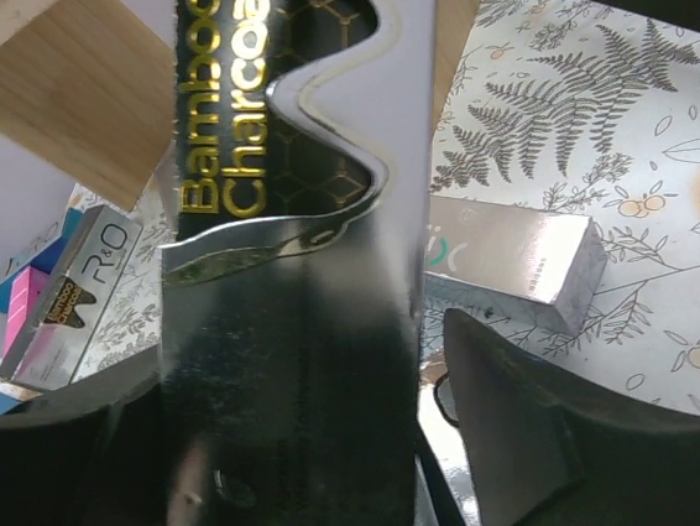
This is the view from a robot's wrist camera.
Q: depth of the point at [280, 499]
A: Approximately 0.088 metres
Q: depth of the point at [272, 411]
A: Approximately 0.087 metres
Q: depth of the point at [447, 50]
A: Approximately 0.342 metres
Q: depth of the point at [484, 162]
A: Approximately 0.297 metres
Q: depth of the point at [59, 113]
A: Approximately 0.495 metres
Q: depth of the point at [161, 58]
A: Approximately 0.575 metres
